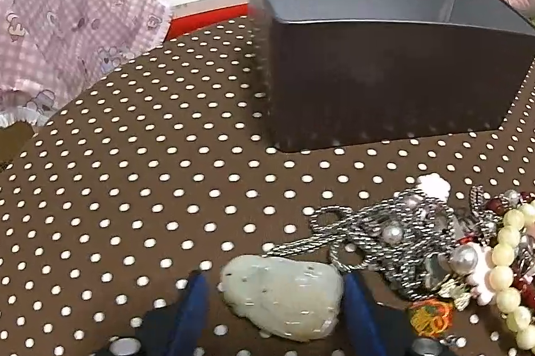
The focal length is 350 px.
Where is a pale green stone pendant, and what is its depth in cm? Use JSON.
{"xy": [284, 298], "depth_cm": 11.2}
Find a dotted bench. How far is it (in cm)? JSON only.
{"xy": [104, 226], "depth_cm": 14.4}
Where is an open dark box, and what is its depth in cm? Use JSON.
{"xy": [389, 61], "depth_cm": 13.3}
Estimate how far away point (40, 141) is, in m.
0.18
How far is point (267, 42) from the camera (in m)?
0.14
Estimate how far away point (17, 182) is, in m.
0.16
